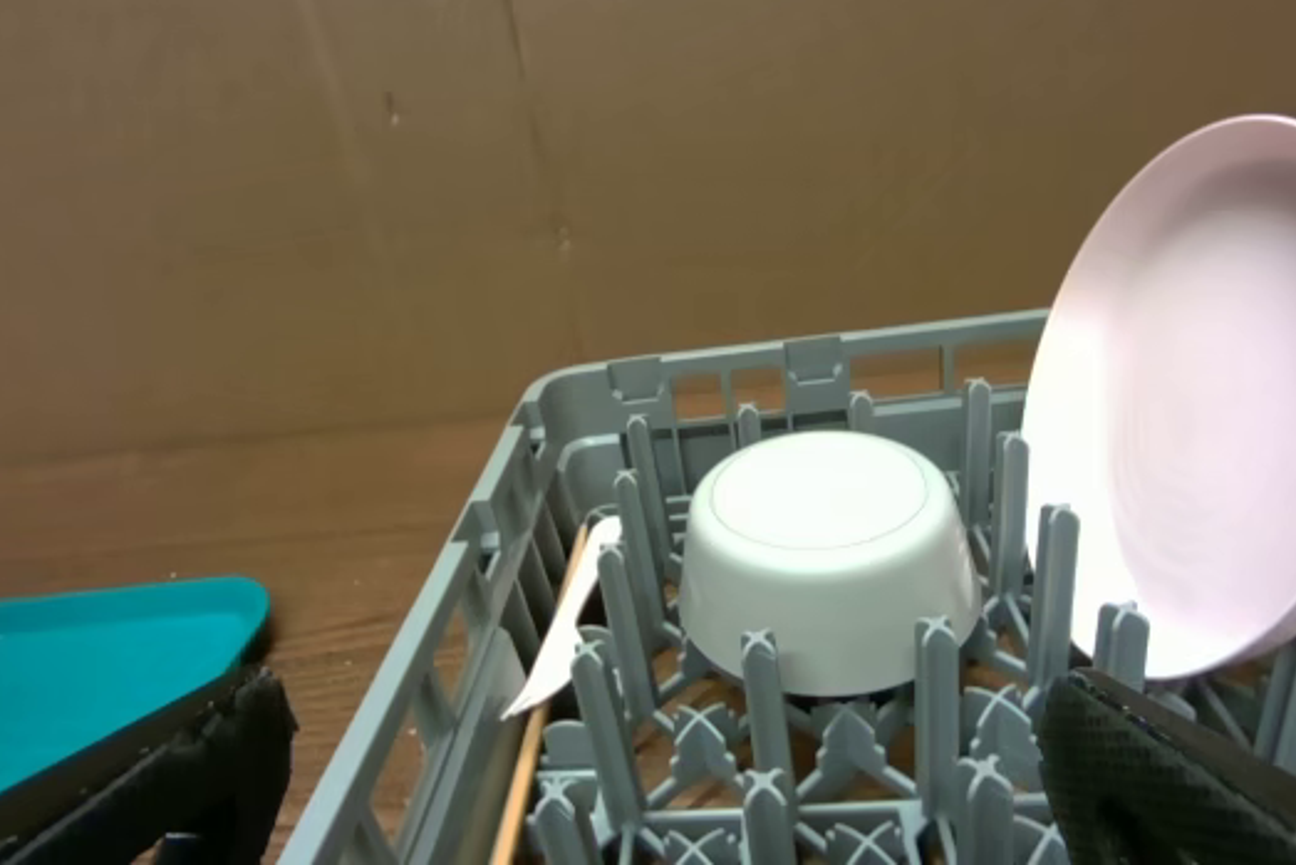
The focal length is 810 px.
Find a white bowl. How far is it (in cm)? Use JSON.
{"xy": [828, 558], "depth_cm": 26.6}
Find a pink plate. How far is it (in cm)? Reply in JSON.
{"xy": [1230, 407], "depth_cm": 26.1}
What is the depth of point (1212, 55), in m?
0.499
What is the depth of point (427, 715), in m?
0.252
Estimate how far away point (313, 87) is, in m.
0.557
